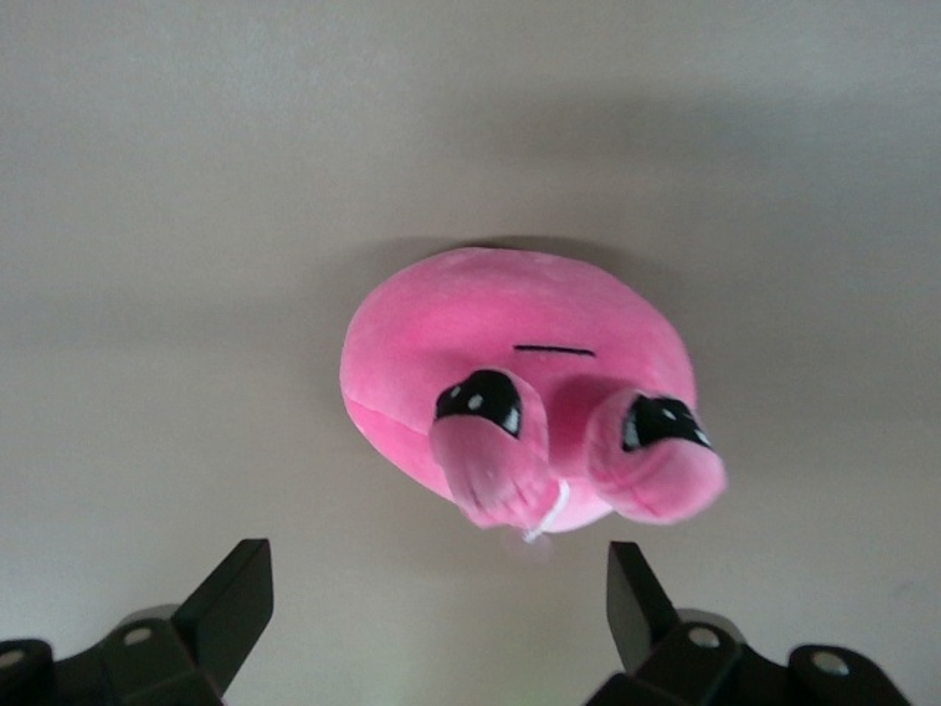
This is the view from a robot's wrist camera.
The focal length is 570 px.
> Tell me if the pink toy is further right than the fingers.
yes
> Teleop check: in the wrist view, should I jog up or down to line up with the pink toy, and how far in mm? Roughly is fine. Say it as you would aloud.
up by forty-seven millimetres
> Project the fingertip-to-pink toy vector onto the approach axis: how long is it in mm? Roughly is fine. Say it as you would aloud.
fifty-one millimetres
